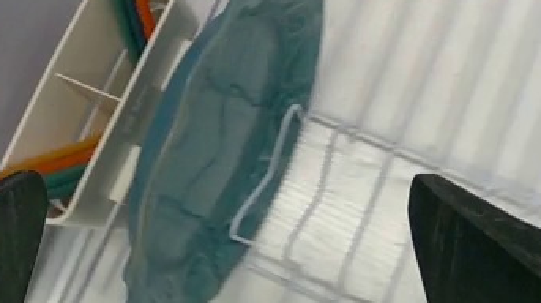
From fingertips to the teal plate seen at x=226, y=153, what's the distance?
19.6 cm

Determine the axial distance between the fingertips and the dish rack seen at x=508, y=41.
23.3 cm

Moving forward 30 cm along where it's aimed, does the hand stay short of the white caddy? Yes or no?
No

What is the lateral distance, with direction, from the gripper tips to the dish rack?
Right 18.7 cm

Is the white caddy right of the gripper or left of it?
Left

